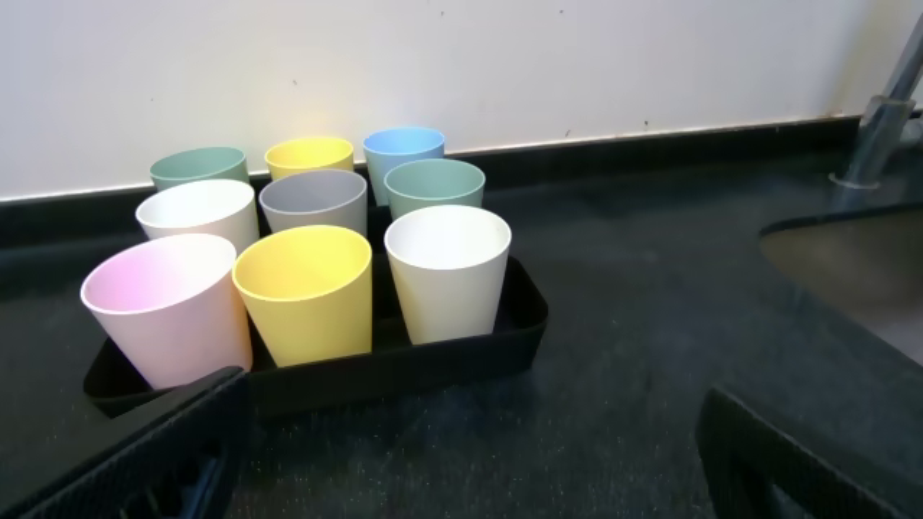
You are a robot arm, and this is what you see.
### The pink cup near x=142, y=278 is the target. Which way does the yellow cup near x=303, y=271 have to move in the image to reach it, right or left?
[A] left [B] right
A

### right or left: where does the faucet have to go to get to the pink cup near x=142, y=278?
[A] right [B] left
B

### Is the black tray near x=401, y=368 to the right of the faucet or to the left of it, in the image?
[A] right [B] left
B

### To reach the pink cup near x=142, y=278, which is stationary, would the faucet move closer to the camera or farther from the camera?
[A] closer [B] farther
A

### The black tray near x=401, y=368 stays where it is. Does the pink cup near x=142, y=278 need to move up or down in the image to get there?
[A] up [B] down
B

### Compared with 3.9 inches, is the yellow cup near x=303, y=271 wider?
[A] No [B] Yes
A

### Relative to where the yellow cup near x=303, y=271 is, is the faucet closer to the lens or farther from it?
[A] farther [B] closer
A

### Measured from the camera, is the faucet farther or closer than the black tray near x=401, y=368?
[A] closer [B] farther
B

